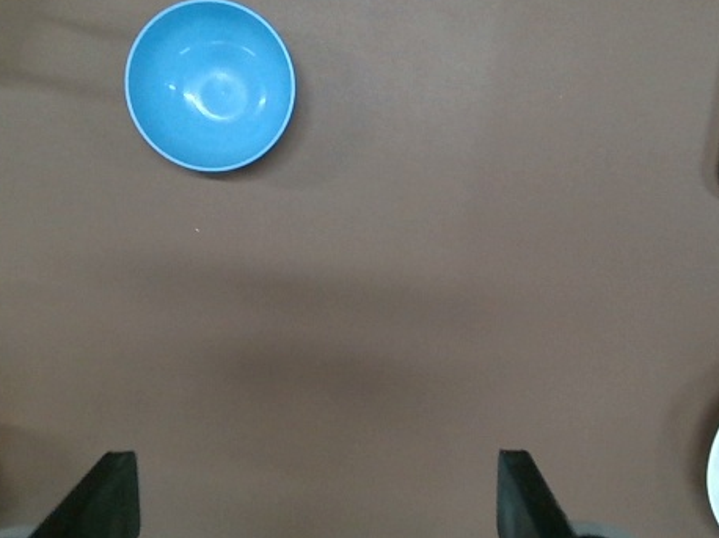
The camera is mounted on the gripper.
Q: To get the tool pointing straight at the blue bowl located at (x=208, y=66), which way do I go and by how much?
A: 11.7 centimeters to the left, then 17.3 centimeters up
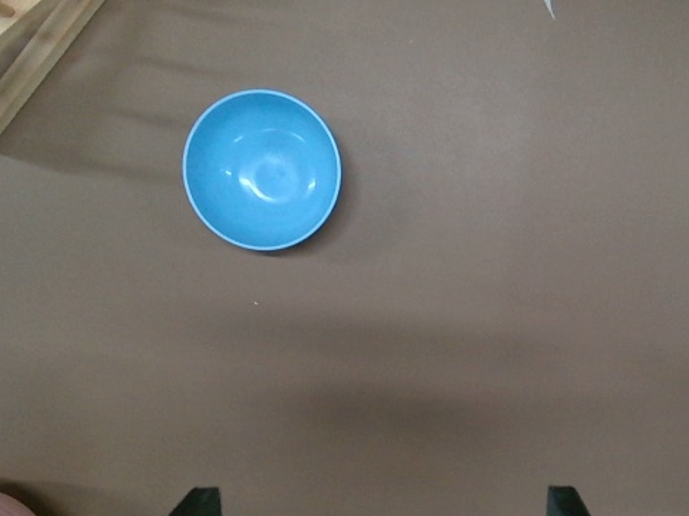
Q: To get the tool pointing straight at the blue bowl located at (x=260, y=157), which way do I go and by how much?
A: 13.6 centimeters to the left, then 15.4 centimeters up
